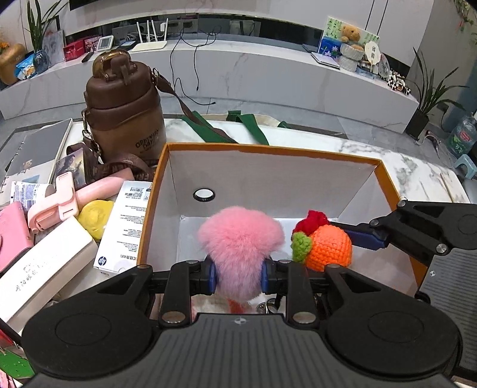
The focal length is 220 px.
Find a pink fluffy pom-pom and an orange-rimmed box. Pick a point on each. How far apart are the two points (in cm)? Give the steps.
Pink fluffy pom-pom: at (237, 236), depth ≈ 12.0 cm
Orange-rimmed box: at (282, 182), depth ≈ 22.0 cm
Offset in the image plane ≈ 5.7 cm
Depth offset = 22.0 - 12.0 = 10.0 cm
Total distance = √(offset in the image plane² + depth offset²) = √(5.7² + 10.0²) = 11.5 cm
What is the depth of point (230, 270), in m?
0.113
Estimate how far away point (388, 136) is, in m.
1.246
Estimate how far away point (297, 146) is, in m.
0.375
